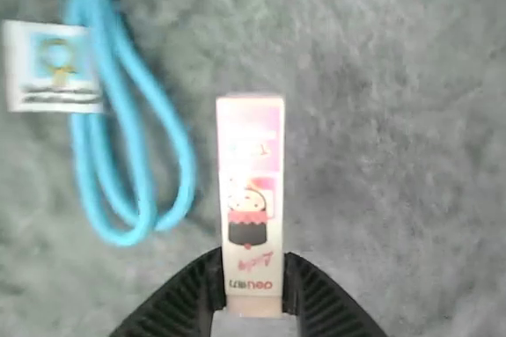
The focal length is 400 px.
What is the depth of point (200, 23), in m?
0.146
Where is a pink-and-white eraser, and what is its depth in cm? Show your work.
Location: (252, 192)
Opposite edges: (250, 93), (250, 316)
Apparent size = 316 - 93 = 223 px
Physical size ≈ 6.8 cm
Depth = focal length × physical size / apparent size = 400 × 6.8 / 223 = 12.2 cm
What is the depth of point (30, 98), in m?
0.147
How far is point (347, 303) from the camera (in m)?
0.107
